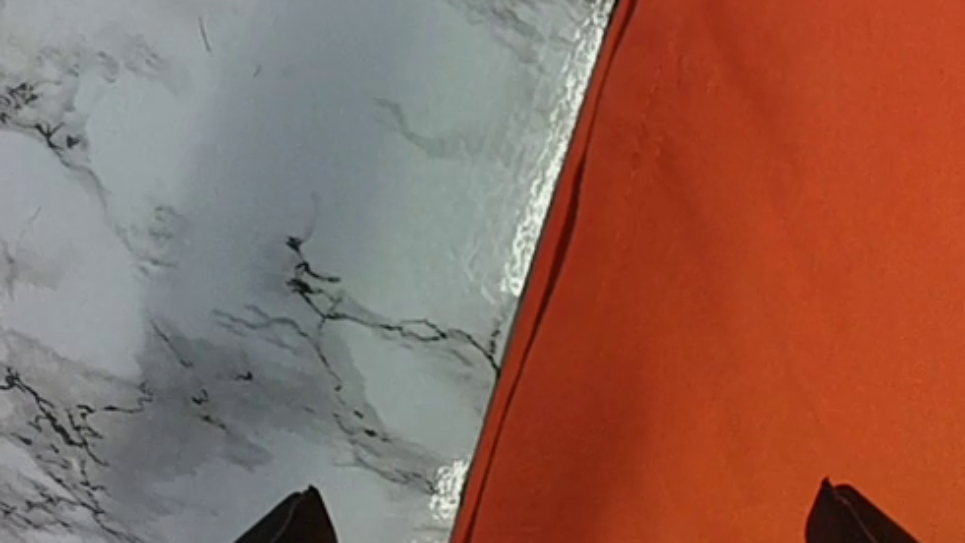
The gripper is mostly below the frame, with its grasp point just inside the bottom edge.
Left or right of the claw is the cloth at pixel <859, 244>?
That's right.
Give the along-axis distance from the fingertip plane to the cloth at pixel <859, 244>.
9.1 cm ahead.
